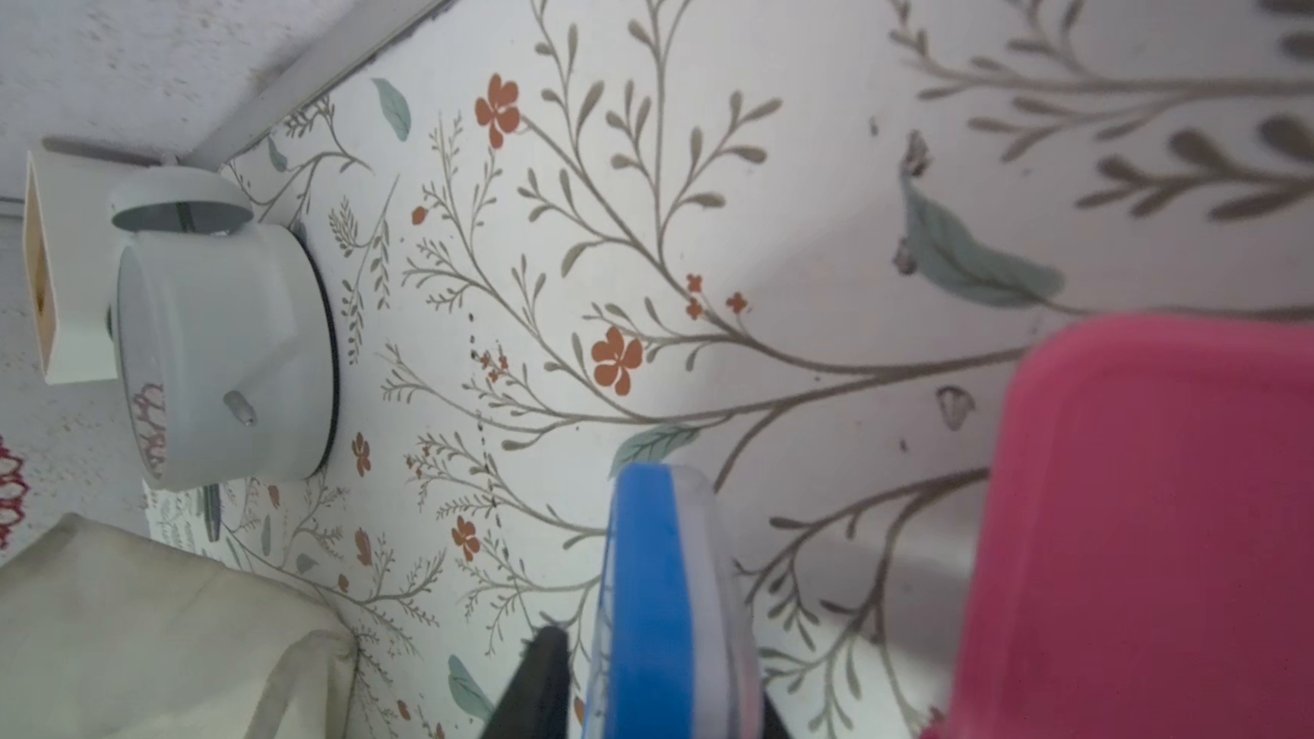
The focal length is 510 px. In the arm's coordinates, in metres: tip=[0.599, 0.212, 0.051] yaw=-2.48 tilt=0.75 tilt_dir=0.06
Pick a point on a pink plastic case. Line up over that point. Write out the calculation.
Pink plastic case: at (1174, 555)
Where the gripper would land: (712, 600)
Error right in the picture ≈ 0.070 m
Error up in the picture ≈ 0.032 m
Picture right, in the arm's axes = (cos(yaw), sin(yaw)) = (cos(-2.48), sin(-2.48)) = (-0.789, -0.614)
Picture up, in the arm's axes = (-sin(yaw), cos(yaw)) = (0.614, -0.789)
Move = error right × picture right + error up × picture up = 0.070 × (-0.789, -0.614) + 0.032 × (0.614, -0.789) = (-0.036, -0.068) m
Target = tip + move = (0.599, 0.212) + (-0.036, -0.068) = (0.563, 0.144) m
Distance to move = √((-0.036)² + (-0.068)²) = 0.077 m
Already lined up (within 0.02 m)? 0.077 ≥ 0.02, so no
